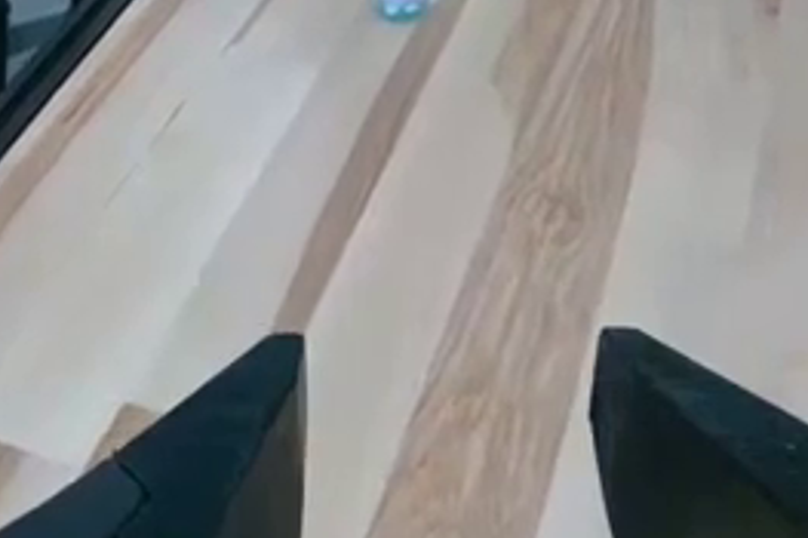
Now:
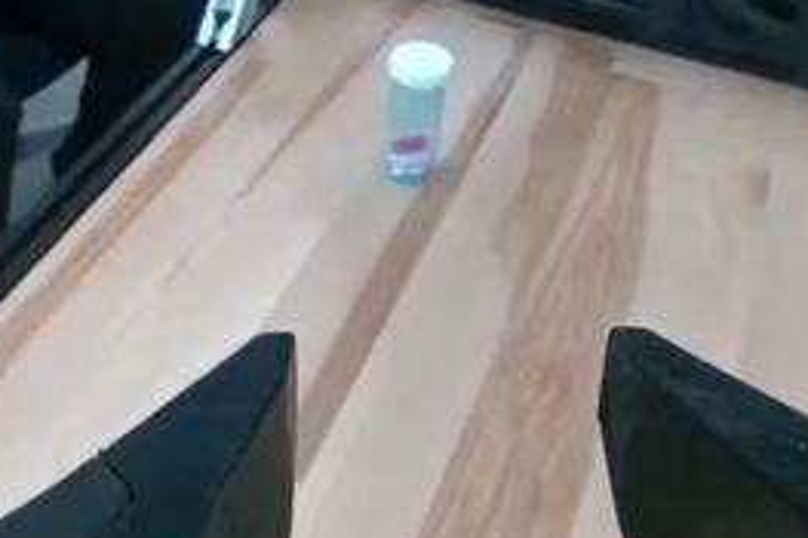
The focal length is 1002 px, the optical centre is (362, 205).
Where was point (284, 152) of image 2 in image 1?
out of view
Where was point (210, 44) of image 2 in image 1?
out of view
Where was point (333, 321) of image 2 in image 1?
[333, 162]
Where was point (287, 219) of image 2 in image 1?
[280, 66]
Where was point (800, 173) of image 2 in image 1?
out of view
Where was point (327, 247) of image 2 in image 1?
[322, 91]
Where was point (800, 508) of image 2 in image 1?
on the gripper
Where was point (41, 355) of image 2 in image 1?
[37, 217]
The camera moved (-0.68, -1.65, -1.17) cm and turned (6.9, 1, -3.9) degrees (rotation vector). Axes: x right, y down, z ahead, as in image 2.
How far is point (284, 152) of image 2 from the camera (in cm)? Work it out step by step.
Same point in image 1: out of view, so can't triangulate
Estimated depth ≈ 47.4 cm
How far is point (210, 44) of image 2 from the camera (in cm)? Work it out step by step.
Same point in image 1: out of view, so can't triangulate
Estimated depth ≈ 53.8 cm
